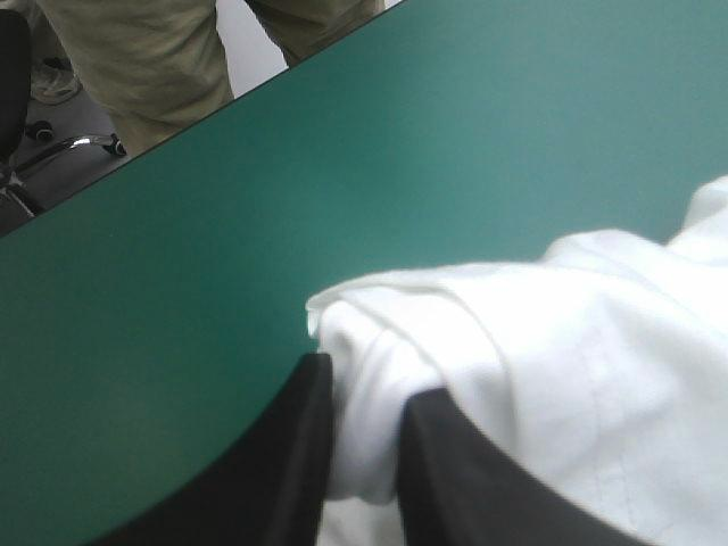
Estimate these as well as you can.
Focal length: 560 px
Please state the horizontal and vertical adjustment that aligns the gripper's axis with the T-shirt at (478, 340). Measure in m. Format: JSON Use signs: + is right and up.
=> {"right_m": 0.021, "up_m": 0.017}
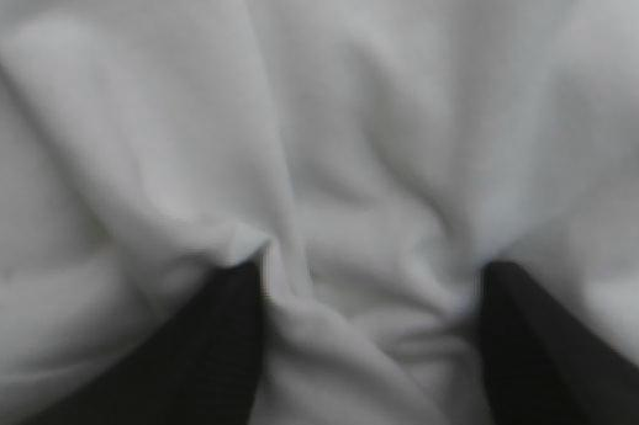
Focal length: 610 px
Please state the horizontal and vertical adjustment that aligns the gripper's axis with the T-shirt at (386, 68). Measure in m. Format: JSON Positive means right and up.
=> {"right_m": 0.002, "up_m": 0.046}
